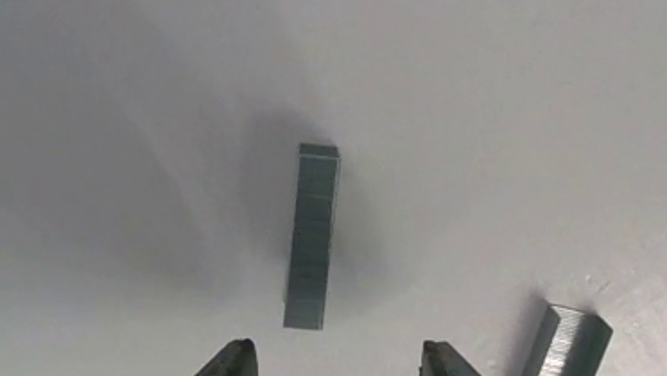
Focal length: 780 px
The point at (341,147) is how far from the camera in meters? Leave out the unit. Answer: 0.156
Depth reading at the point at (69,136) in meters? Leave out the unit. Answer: 0.153
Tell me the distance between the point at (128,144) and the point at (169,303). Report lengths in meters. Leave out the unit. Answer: 0.034
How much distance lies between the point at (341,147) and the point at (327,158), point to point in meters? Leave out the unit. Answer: 0.004
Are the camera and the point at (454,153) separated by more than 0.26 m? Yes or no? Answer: no
